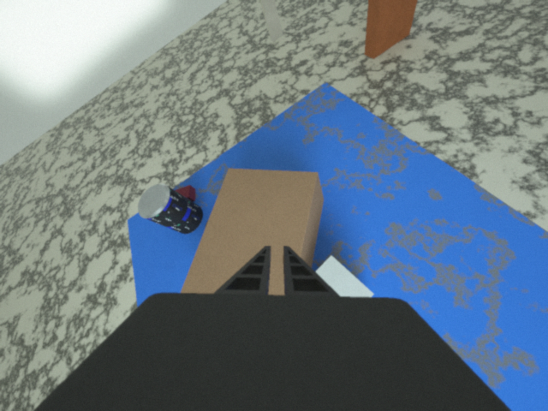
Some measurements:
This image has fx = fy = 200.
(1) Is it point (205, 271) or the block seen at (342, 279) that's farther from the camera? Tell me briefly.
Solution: My answer is point (205, 271).
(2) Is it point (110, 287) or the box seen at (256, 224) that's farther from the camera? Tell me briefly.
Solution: My answer is point (110, 287).
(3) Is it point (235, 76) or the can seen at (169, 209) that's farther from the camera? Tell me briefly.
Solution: My answer is point (235, 76).
